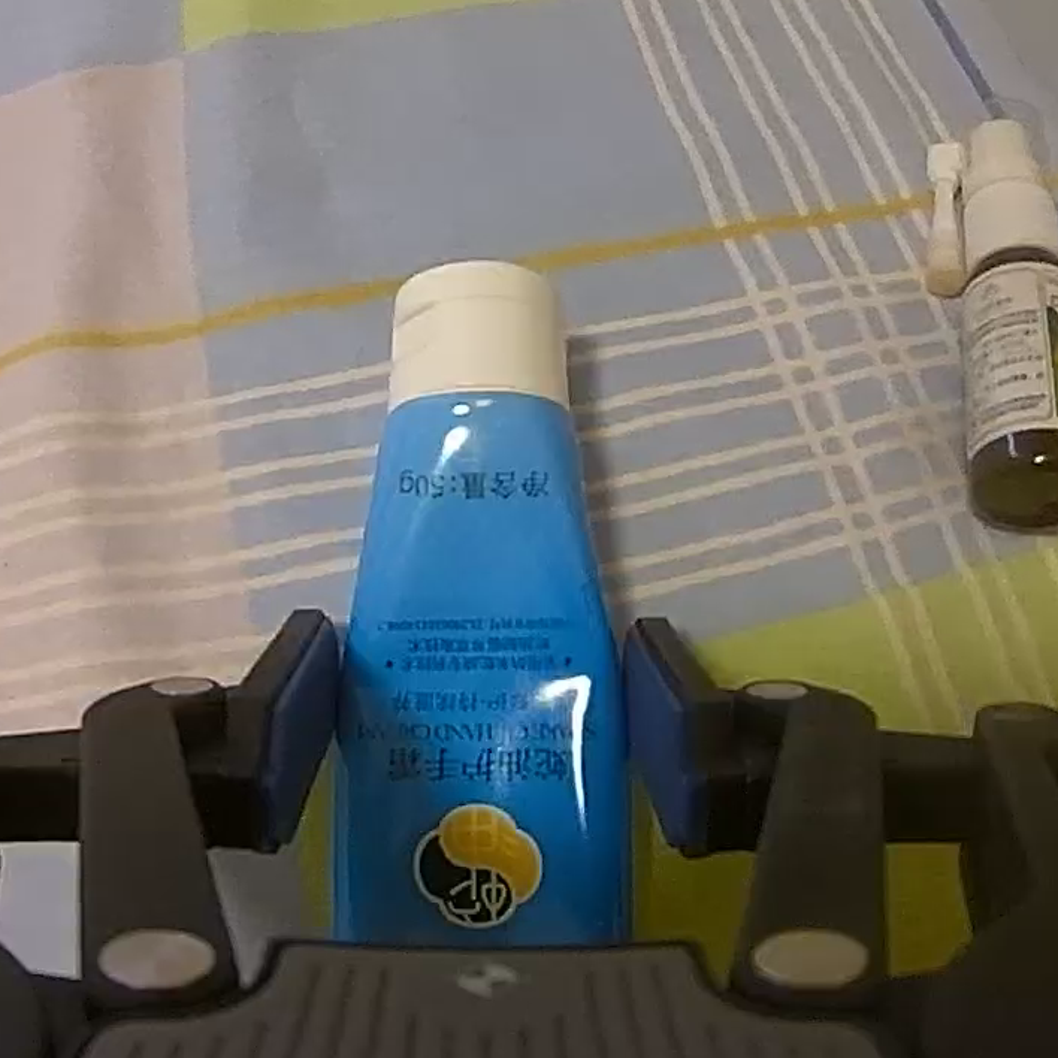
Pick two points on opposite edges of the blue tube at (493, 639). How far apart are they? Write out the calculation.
Real size ≈ 3.5 cm
Edge pixels: (347, 639), (611, 639)
Apparent size = 611 − 347 = 264 px
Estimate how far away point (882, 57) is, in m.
0.24
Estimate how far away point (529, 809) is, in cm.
13.1
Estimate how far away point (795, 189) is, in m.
0.22
